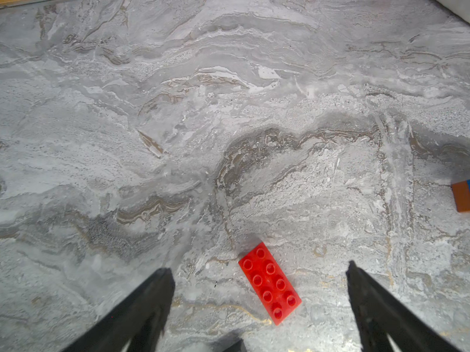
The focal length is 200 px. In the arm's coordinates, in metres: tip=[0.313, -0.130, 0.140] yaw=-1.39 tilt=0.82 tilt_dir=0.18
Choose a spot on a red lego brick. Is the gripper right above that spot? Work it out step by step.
Red lego brick: pixel (275, 291)
Where the gripper would land: (260, 262)
Error right in the image: about 0.014 m
Error up in the image: about -0.024 m
Image right, in the arm's axes = (cos(yaw), sin(yaw)) = (cos(-1.39), sin(-1.39)) = (0.180, -0.984)
Image up, in the arm's axes = (-sin(yaw), cos(yaw)) = (0.984, 0.180)
Move = error right * image right + error up * image up = 0.014 * (0.180, -0.984) + (-0.024) * (0.984, 0.180) = (-0.021, -0.018) m
Goal = tip + move = (0.313, -0.130) + (-0.021, -0.018) = (0.292, -0.148) m
Length of the move = sqrt((-0.021)^2 + (-0.018)^2) = 0.028 m
Lined up (within 0.02 m)? 0.028 >= 0.02, so no
